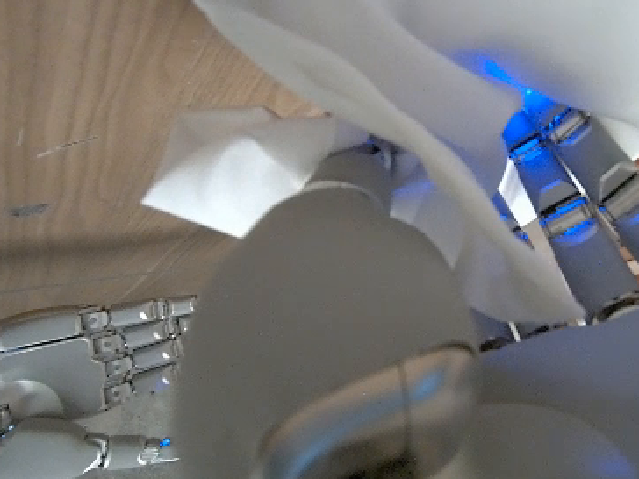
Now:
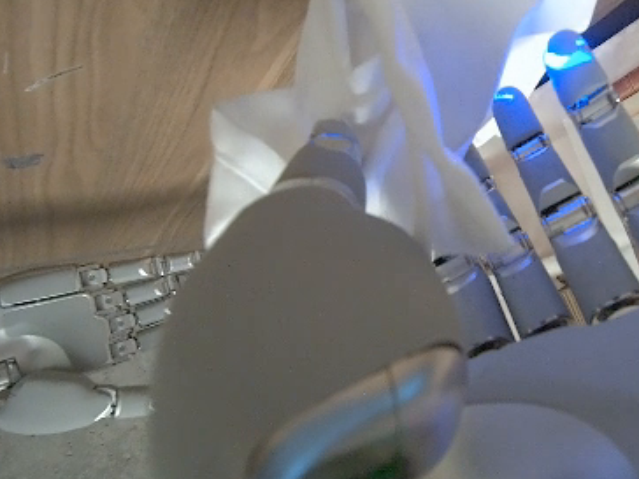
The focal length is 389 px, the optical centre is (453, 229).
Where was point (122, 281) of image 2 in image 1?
[122, 324]
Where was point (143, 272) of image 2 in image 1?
[143, 316]
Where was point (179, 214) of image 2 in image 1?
[179, 249]
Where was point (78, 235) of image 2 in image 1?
[76, 265]
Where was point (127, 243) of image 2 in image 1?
[125, 269]
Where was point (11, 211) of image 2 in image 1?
[11, 247]
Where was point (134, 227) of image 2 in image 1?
[133, 258]
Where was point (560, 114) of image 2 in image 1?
hidden
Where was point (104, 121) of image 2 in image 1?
[113, 179]
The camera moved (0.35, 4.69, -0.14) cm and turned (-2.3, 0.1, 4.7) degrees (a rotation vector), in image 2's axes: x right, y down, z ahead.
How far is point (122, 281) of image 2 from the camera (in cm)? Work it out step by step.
Match in image 1: (122, 324)
Lens distortion: small, but non-square pixels can throw off triangulation
Depth ~ 35.5 cm
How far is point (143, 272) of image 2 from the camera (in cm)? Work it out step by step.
Match in image 1: (143, 316)
Lens distortion: small, but non-square pixels can throw off triangulation
Depth ~ 36.7 cm
